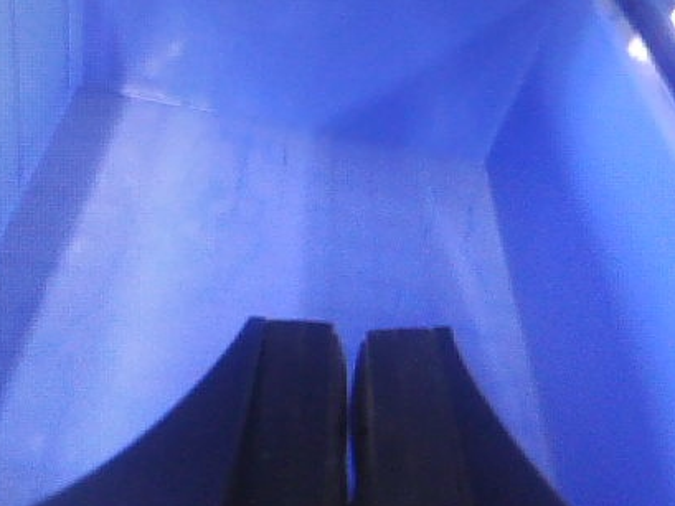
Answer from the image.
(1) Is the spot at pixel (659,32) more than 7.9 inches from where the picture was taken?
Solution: yes
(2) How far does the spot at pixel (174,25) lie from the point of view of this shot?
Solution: 21.5 inches
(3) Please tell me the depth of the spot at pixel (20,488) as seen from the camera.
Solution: 14.2 inches
